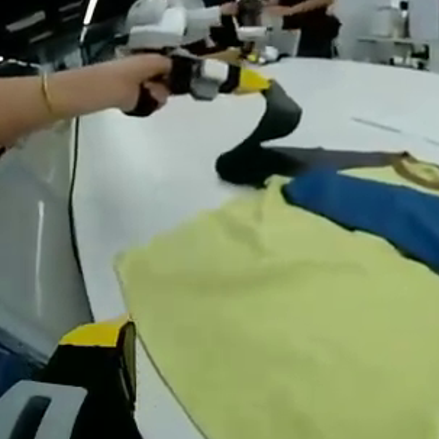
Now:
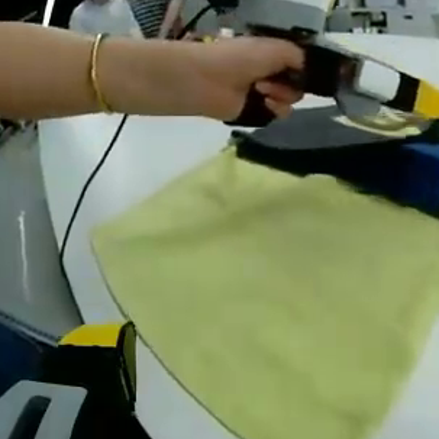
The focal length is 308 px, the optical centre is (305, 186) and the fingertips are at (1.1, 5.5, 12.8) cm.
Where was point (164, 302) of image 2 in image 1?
[188, 347]
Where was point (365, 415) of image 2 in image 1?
out of view
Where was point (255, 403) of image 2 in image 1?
out of view
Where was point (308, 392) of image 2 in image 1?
out of view
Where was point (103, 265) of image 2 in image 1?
[128, 298]
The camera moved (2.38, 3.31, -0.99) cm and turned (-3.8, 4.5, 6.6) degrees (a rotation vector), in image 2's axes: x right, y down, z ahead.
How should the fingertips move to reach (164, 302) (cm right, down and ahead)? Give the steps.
In image 1: (188, 347)
Lens distortion: too large to triangulate
Estimated depth ≈ 22.8 cm
Right of the camera ≈ -11.9 cm
Down from the camera ≈ 9.8 cm
From the fingertips = (right, down, depth) − fingertips = (-11.9, 9.8, 22.8) − (1.1, 5.5, 12.8) = (-13.0, 4.3, 10.0) cm
If I closed now, would that point be between the fingertips? no
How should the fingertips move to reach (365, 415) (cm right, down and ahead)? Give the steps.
In image 1: out of view, so can't triangulate
Estimated depth ≈ 14.0 cm
Right of the camera ≈ 3.5 cm
Down from the camera ≈ 13.2 cm
From the fingertips = (right, down, depth) − fingertips = (3.5, 13.2, 14.0) − (1.1, 5.5, 12.8) = (2.4, 7.7, 1.2) cm
If I closed now, would that point be between the fingertips? no
